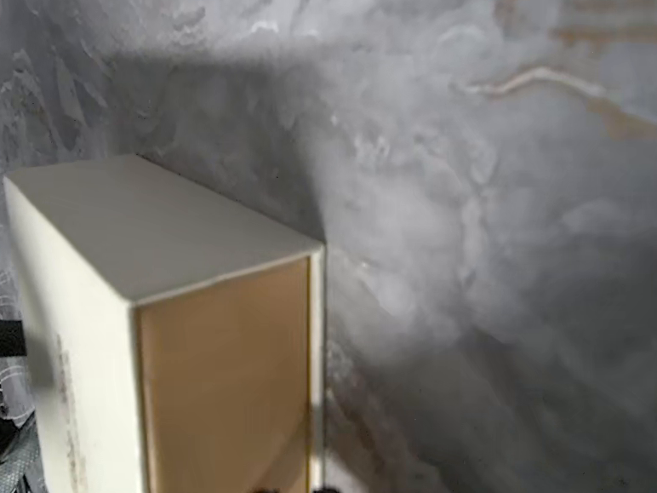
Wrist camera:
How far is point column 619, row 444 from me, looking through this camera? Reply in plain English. 64 mm.
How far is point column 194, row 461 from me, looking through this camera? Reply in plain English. 91 mm.
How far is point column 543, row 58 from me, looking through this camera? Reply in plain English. 61 mm.
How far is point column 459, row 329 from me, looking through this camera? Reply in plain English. 79 mm.
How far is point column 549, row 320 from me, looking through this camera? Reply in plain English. 68 mm.
